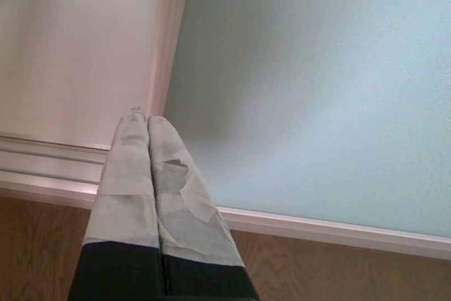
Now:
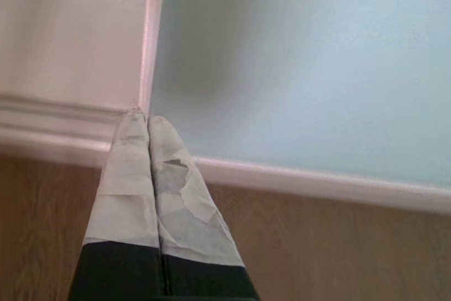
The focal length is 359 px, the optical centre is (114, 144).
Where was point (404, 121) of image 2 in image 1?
[431, 184]
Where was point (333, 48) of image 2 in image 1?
[358, 120]
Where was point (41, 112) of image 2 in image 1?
[36, 153]
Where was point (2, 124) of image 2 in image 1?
out of view
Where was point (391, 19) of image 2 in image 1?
[428, 95]
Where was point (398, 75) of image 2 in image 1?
[429, 145]
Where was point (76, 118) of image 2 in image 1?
[73, 160]
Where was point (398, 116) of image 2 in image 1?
[424, 179]
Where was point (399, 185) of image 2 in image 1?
[419, 235]
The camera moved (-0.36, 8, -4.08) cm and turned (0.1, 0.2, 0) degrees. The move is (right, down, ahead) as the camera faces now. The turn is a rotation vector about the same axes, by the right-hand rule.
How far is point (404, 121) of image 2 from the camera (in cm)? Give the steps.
In image 1: (431, 184)
Lens distortion: small
Corrected for the turn = (431, 184) rotated by (-0.1, -0.2, 0) degrees = (429, 185)
Shift in y = 185 − 121 = 64 px
Pixels from centre = 185 − 144 = 41 px
Depth = (focal length × move down − pixels from centre × move ahead) ÷ shift = (359 × 8 − 41 × (-4.08)) ÷ 64 = (2872 − (-167.28)) ÷ 64 = 3039.28 ÷ 64 = 47.5 cm
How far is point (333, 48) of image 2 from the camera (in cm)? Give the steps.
In image 1: (358, 120)
Lens distortion: small
Corrected for the turn = (358, 120) rotated by (-0.1, -0.2, 0) degrees = (356, 121)
Shift in y = 121 − 48 = 73 px
Pixels from centre = 121 − 144 = -23 px
Depth = (focal length × move down − pixels from centre × move ahead) ÷ shift = (359 × 8 − (-23) × (-4.08)) ÷ 73 = (2872 − 93.84) ÷ 73 = 2778.16 ÷ 73 = 38.1 cm
